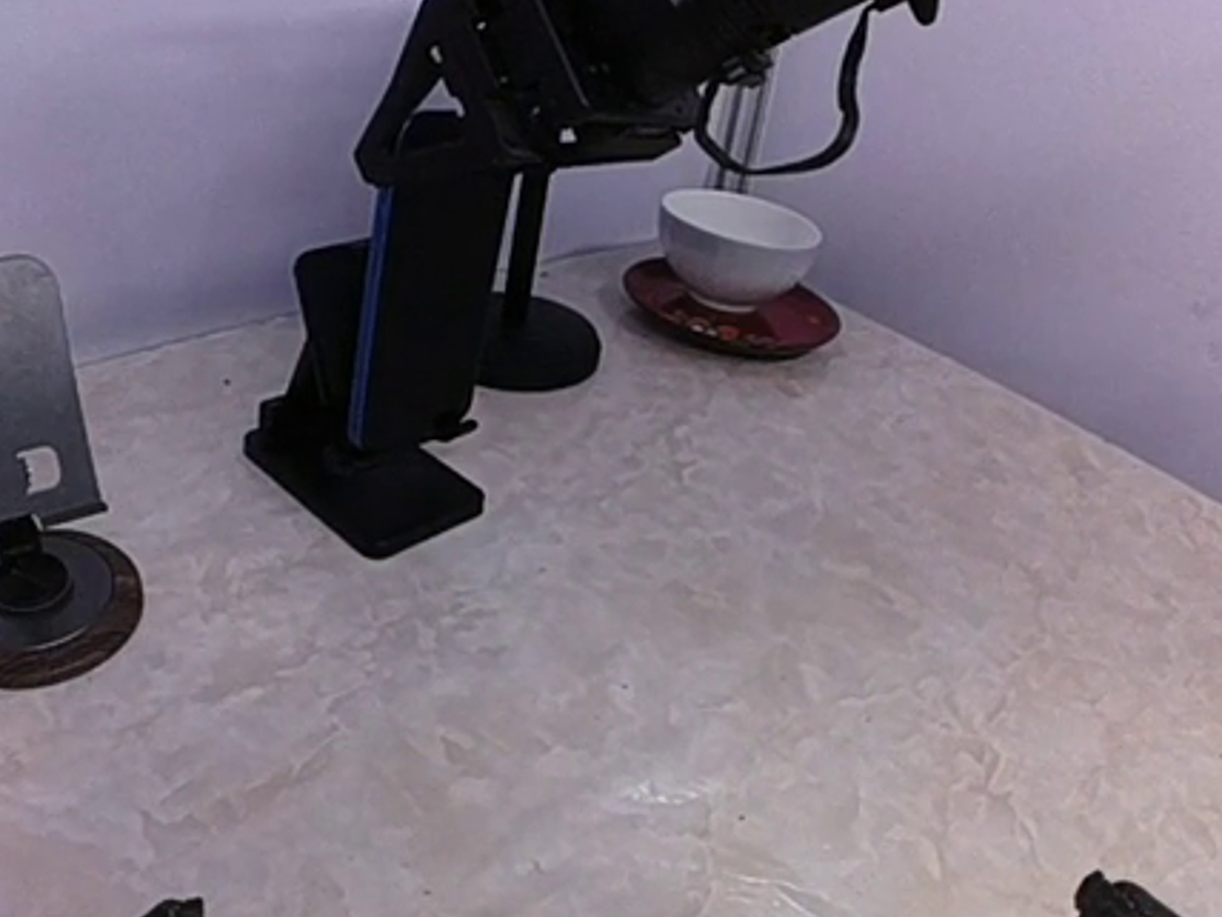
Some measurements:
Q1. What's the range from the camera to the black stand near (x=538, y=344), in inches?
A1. 24.0 in or so.

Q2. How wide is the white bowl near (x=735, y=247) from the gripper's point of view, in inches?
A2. About 4.1 in.

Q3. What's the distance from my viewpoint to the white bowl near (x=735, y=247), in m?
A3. 0.666 m or so.

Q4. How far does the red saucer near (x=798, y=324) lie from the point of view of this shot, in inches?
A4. 27.7 in or so.

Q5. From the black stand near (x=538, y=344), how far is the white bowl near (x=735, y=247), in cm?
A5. About 15.6 cm.

